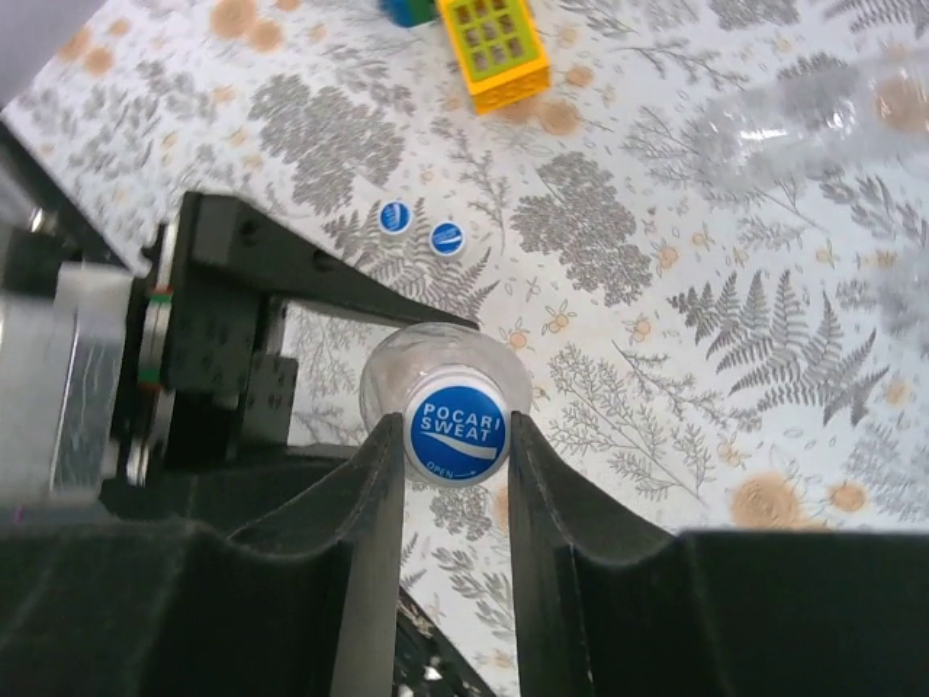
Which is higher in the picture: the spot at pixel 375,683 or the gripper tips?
the gripper tips
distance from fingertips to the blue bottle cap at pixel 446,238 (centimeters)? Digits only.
31.7
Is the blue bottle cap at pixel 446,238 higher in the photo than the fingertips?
yes
